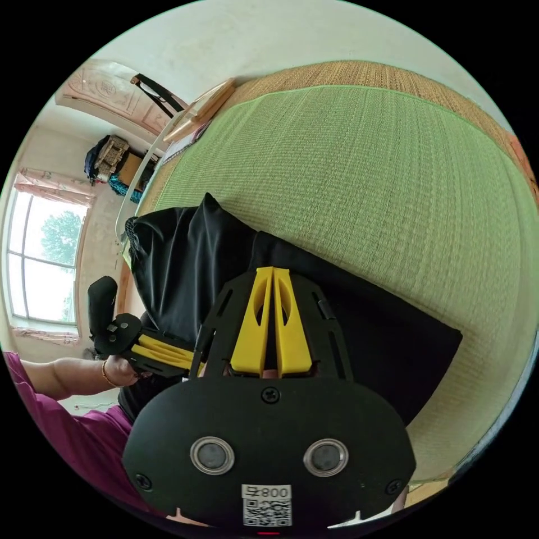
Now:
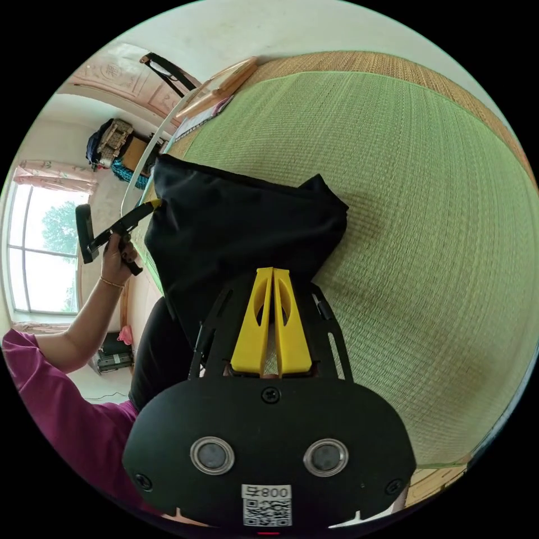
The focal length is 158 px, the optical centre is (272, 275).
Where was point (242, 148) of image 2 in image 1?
[208, 177]
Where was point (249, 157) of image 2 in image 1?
[211, 186]
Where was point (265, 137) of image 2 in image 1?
[225, 167]
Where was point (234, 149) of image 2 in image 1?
[203, 178]
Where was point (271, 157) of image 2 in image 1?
[227, 186]
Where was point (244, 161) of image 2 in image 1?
[208, 190]
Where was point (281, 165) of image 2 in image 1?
[232, 194]
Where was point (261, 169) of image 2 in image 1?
[219, 198]
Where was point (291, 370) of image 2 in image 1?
on the gripper
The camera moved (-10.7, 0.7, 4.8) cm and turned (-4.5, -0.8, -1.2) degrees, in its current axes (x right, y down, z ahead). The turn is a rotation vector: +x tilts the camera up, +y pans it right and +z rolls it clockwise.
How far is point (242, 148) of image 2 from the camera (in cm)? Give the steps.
Same point in image 1: (208, 177)
Lens distortion: too large to triangulate
Depth by eye ≈ 35.7 cm
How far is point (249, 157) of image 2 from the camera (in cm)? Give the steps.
Same point in image 1: (211, 186)
Lens distortion: too large to triangulate
Depth by eye ≈ 34.1 cm
